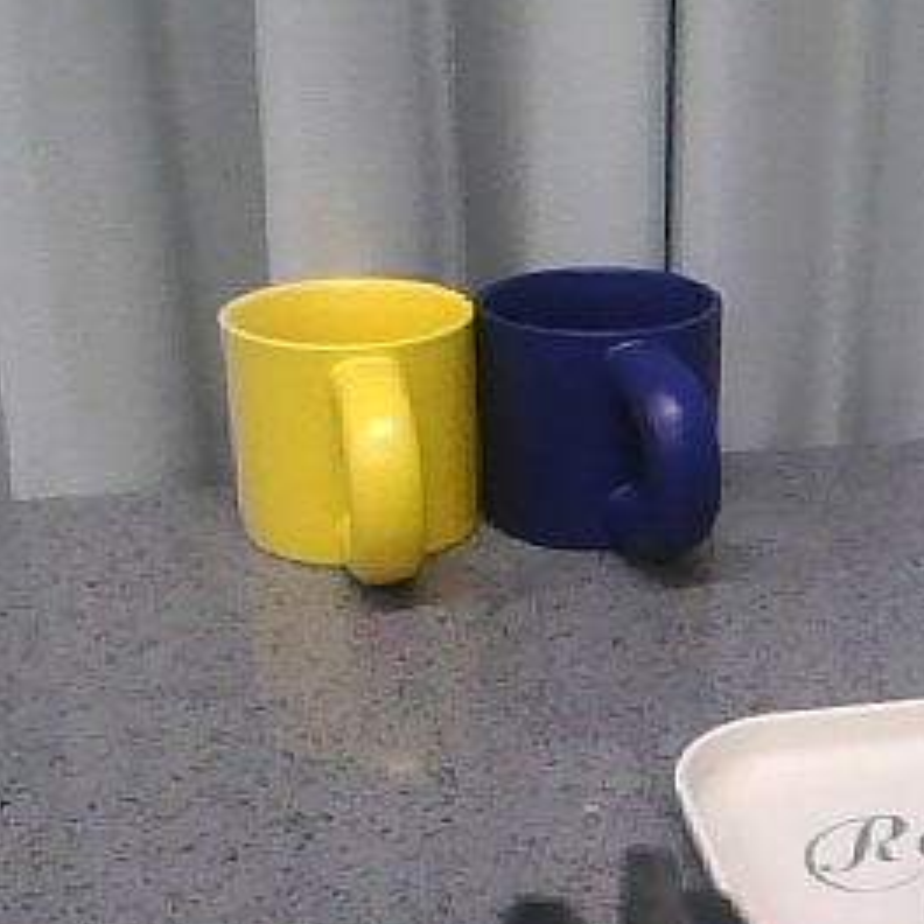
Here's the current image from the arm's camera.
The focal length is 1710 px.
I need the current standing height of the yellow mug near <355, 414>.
roughly 0.080 m
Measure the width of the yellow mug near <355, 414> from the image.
roughly 0.085 m
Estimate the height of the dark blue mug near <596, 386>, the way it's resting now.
roughly 0.080 m
